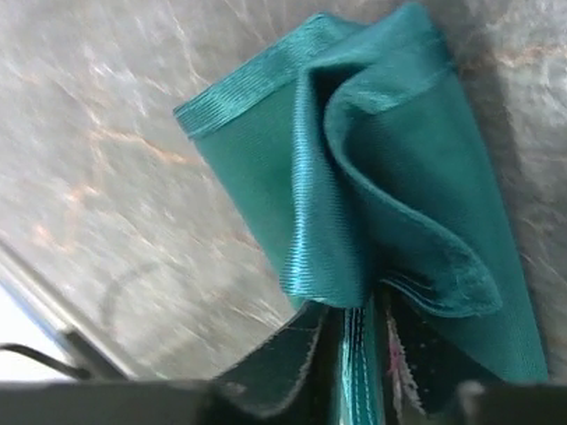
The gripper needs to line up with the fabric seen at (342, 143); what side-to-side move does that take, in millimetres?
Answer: 3 mm to the left.
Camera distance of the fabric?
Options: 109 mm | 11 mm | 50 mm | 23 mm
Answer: 109 mm
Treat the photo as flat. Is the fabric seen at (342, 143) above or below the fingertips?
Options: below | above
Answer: above
